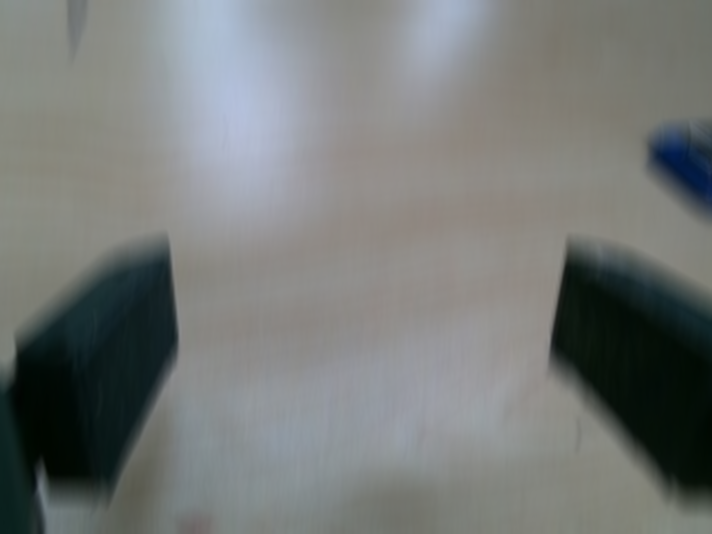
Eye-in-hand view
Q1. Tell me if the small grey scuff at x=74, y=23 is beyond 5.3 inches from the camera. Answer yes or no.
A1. Yes.

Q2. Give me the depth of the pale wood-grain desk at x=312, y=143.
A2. Approximately 7.6 inches.

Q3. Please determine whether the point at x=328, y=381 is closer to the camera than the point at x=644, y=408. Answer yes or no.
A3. No.

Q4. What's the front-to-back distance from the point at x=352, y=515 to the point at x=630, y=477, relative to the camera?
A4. Approximately 1.1 inches.

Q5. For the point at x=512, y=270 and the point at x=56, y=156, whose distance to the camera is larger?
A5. The point at x=512, y=270.

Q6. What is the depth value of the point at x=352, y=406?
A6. Approximately 4.9 inches.

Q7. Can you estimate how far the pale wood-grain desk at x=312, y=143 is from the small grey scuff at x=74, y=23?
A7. Approximately 4.7 inches.

